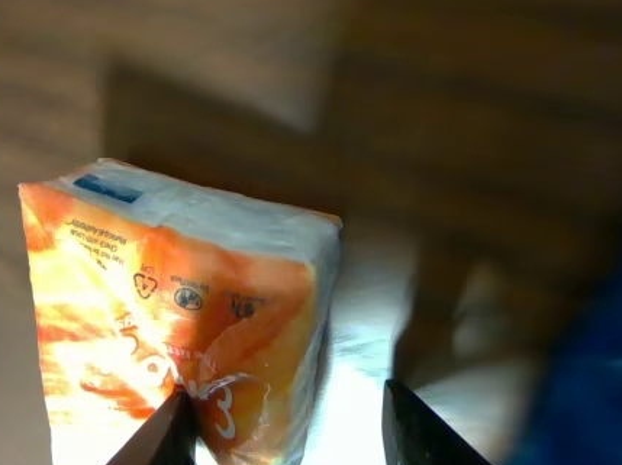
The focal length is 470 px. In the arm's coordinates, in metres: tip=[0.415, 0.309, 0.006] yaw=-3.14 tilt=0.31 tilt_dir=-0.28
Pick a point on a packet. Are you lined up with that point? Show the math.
Packet: pixel (183, 270)
Spot straight below the gripper: (276, 427)
Offset right in the image ~ -0.013 m
Offset up in the image ~ 0.035 m
Image right, in the arm's axes = (cos(yaw), sin(yaw)) = (cos(-3.14), sin(-3.14)) = (-1.000, -0.002)
Image up, in the arm's axes = (-sin(yaw), cos(yaw)) = (0.002, -1.000)
Move = offset right * image right + offset up * image up = -0.013 * (-1.000, -0.002) + 0.035 * (0.002, -1.000) = (0.013, -0.035) m
Target = tip + move = (0.415, 0.309) + (0.013, -0.035) = (0.428, 0.274) m
Distance to move = sqrt(0.013**2 + (-0.035)**2) = 0.037 m
Lined up (within 0.02 m)? 0.037 >= 0.02, so no
